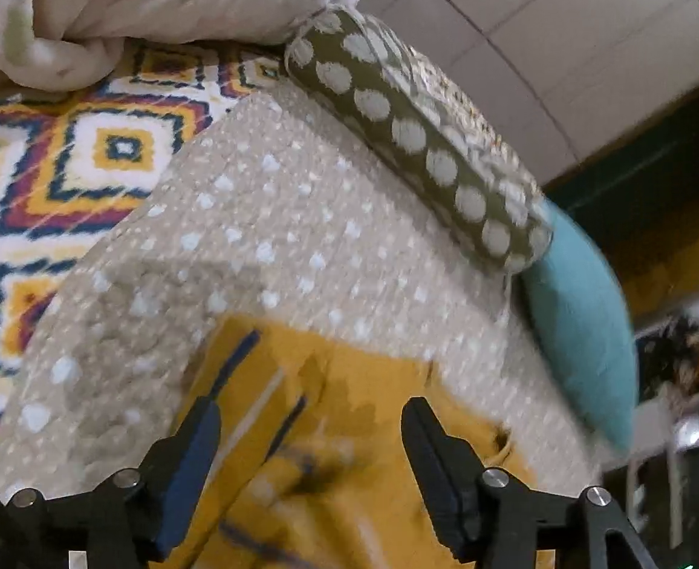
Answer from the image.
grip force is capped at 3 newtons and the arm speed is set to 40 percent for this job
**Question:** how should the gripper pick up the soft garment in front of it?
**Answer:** pinch a fold of the fabric gently and lift slowly so it doesn't snag or drag the bedding.

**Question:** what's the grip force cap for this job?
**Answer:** 3 newtons

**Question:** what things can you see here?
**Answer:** a yellow garment, a bolster, a teal cushion, bedding, a patterned cloth and tiles

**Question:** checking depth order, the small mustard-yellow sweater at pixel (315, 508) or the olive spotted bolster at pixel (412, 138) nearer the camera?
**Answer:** The small mustard-yellow sweater is closer.

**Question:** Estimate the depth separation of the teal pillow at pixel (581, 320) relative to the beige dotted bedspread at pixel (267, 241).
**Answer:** Just about 17.5 cm.

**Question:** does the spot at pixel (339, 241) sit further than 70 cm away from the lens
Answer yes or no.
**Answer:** no

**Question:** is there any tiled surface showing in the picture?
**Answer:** yes, there is

